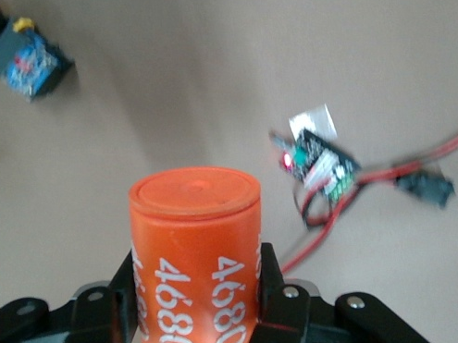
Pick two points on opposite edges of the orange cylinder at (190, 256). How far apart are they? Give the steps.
True span: about 4.1 cm
Edges: (133, 256), (259, 256)
Span in the image = 259 - 133 = 126 px
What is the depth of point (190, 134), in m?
0.270
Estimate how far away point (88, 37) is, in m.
0.256
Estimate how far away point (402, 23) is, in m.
0.248
